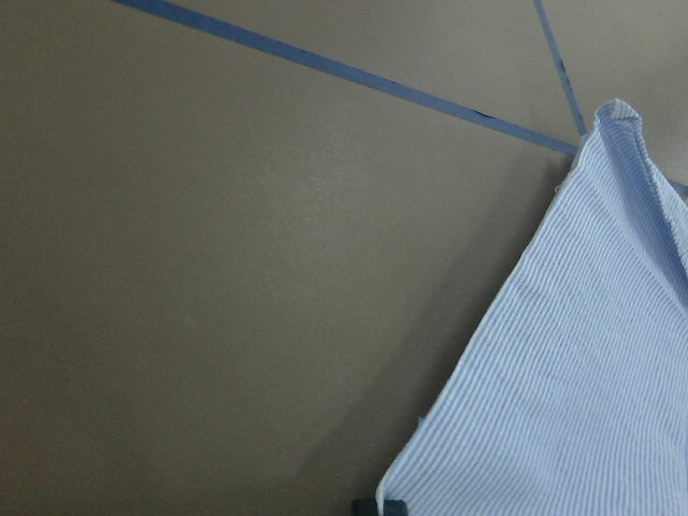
**Say the depth of pixel x=327, y=321. Tell me briefly.**
About 7.7 inches from the camera.

**i need the depth for pixel x=412, y=354
Tell me briefly.**
Its depth is about 8.1 inches.

**What's the camera depth reading for pixel x=105, y=151? Tell me briefly.**
Its depth is about 7.0 inches.

**From where this photo was taken, how far away is pixel x=66, y=457? Tell me briefly.**
5.4 inches, roughly.

